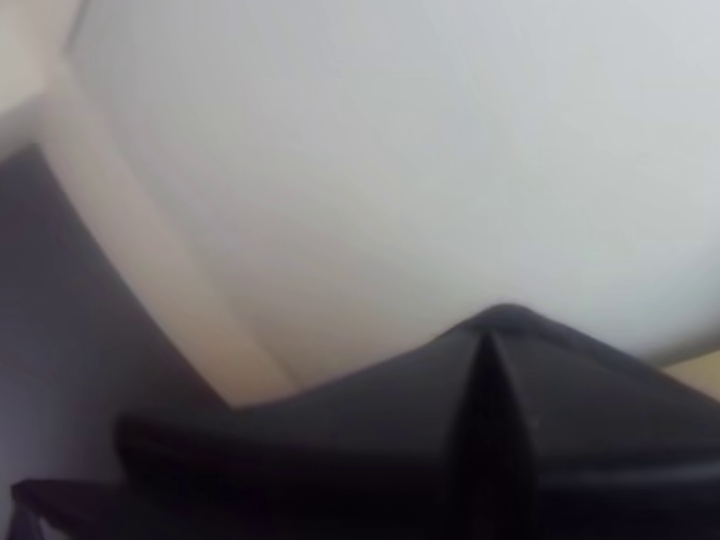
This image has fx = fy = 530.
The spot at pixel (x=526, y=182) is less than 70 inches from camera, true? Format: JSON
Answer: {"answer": true}
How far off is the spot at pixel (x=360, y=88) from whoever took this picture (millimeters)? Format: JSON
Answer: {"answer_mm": 797}
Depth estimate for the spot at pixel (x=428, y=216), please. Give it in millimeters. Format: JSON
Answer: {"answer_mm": 870}
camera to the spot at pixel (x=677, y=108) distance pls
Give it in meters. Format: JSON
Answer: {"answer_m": 0.552}
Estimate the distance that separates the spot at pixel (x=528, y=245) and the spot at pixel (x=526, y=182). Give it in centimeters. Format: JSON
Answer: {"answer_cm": 11.2}
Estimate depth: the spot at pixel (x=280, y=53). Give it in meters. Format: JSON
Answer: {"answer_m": 0.843}
